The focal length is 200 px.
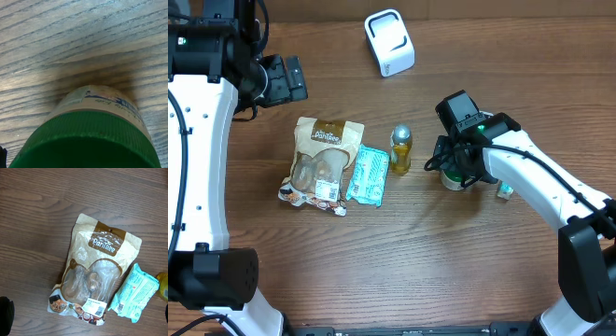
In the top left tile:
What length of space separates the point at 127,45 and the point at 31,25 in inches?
2.79

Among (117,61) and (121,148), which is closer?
(121,148)

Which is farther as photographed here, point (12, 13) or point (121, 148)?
point (12, 13)

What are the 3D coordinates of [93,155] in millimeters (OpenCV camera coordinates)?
(3, 24, 68)

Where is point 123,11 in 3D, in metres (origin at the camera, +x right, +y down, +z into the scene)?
(0.028, -0.051, 0.138)

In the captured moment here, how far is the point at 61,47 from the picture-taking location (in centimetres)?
14.8

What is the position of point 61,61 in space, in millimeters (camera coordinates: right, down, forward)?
(-16, -16, 150)

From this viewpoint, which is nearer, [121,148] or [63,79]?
[121,148]

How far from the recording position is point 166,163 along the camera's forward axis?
0.155 metres

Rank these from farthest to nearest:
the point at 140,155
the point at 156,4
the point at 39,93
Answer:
the point at 39,93
the point at 156,4
the point at 140,155

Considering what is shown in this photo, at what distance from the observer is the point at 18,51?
15.2cm

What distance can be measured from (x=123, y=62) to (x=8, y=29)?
0.286 feet

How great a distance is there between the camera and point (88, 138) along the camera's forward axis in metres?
0.068

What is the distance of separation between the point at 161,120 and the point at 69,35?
0.094 metres

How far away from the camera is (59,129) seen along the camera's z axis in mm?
76

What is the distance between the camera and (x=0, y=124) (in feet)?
0.541

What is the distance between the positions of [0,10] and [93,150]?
0.126 m

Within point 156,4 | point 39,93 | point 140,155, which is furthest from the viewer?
point 39,93

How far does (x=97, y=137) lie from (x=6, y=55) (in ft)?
0.369

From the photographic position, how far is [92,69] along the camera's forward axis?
148mm

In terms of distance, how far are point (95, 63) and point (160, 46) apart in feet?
0.159

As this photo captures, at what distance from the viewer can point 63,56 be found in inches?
5.87

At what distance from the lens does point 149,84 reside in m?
0.145
